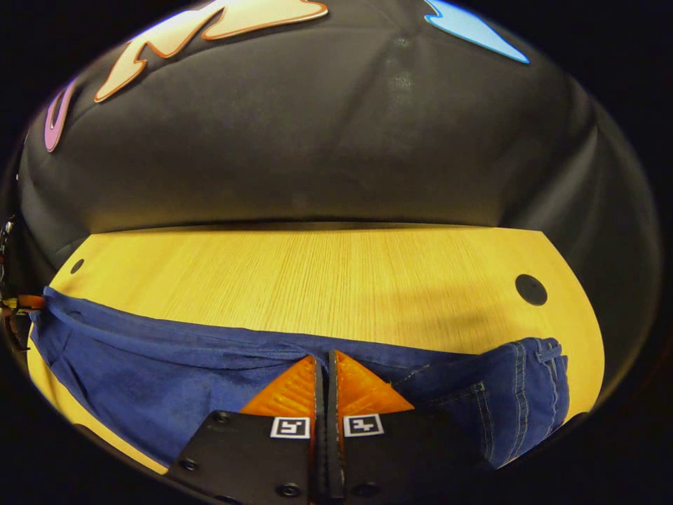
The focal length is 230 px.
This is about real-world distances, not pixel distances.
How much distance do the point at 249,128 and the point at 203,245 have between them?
0.198 m

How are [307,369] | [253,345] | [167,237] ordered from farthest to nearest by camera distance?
[167,237] > [253,345] > [307,369]

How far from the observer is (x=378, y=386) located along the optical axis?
0.322ft

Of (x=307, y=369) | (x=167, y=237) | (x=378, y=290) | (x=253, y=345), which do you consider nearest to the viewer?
(x=307, y=369)

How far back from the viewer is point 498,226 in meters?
0.323

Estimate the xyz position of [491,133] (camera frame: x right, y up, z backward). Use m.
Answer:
(0.199, 0.172, -0.195)

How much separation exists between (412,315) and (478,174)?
0.228 metres

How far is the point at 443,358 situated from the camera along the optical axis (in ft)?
0.494

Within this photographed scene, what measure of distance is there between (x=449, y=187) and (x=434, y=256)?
10.8cm

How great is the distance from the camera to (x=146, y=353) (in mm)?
138

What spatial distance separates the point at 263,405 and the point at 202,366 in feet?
0.357

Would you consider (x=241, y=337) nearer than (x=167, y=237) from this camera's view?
Yes

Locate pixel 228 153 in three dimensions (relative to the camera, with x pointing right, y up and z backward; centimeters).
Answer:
(-12.5, 13.2, -21.7)

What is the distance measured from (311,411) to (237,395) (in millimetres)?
90

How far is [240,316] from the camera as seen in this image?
0.661ft

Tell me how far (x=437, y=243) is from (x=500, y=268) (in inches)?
4.01

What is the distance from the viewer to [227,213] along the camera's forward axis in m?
0.286

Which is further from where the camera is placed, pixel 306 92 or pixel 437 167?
pixel 437 167

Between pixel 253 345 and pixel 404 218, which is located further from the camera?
pixel 404 218

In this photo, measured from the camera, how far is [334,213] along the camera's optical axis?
0.301 meters

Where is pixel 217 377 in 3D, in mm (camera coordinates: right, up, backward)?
(-95, -115, -136)

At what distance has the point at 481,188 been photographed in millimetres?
262

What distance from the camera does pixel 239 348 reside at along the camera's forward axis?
15.7 centimetres
